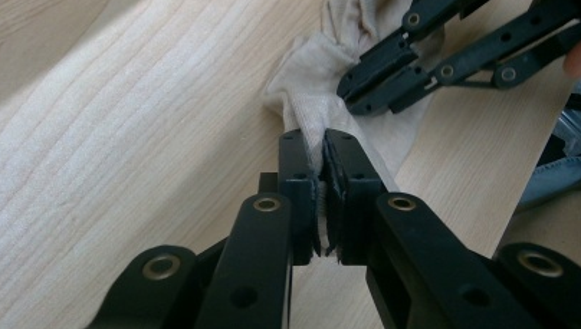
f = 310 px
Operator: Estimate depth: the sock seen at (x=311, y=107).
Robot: About 5 inches.
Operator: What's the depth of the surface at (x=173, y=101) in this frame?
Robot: Somewhere near 6 inches.
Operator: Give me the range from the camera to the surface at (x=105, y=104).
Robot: Roughly 6 inches from the viewpoint.
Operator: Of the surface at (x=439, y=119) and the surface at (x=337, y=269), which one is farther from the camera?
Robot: The surface at (x=439, y=119) is deeper.
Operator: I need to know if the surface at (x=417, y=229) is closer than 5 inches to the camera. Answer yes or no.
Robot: Yes
